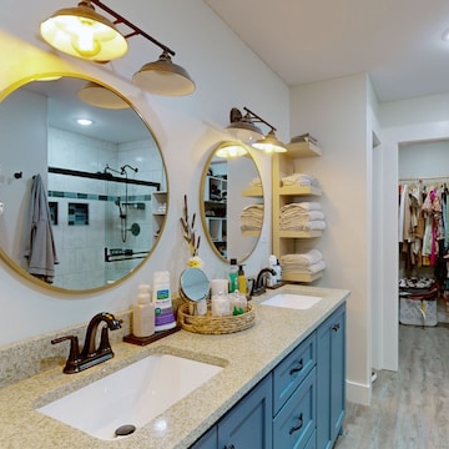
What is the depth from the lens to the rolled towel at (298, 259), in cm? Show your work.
Opposite edges: (280, 263), (322, 255)
True size across the line of sight ≈ 32.1 cm
Size in pixels = √((322 − 280)² + (263 − 255)²) = 43 px
Focal length ≈ 340 px
Distance from the camera = focal length × true size ÷ size in pixels = 340 × 32.1 ÷ 43 = 253.8 cm
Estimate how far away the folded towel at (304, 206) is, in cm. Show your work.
Opposite edges: (280, 207), (322, 206)
True size across the line of sight ≈ 31.2 cm
Size in pixels = √((322 − 280)² + (207 − 206)²) = 42 px
Distance from the camera = focal length × true size ÷ size in pixels = 340 × 31.2 ÷ 42 = 252.6 cm
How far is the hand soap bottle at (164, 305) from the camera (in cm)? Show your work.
Opposite edges: (163, 270), (165, 330)
True size across the line of sight ≈ 24.8 cm
Size in pixels = √((165 − 163)² + (330 − 270)²) = 60 px
Distance from the camera = focal length × true size ÷ size in pixels = 340 × 24.8 ÷ 60 = 140.5 cm
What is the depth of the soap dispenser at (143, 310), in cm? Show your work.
Opposite edges: (143, 284), (142, 337)
True size across the line of sight ≈ 20.9 cm
Size in pixels = √((143 − 142)² + (337 − 284)²) = 53 px
Distance from the camera = focal length × true size ÷ size in pixels = 340 × 20.9 ÷ 53 = 134.1 cm
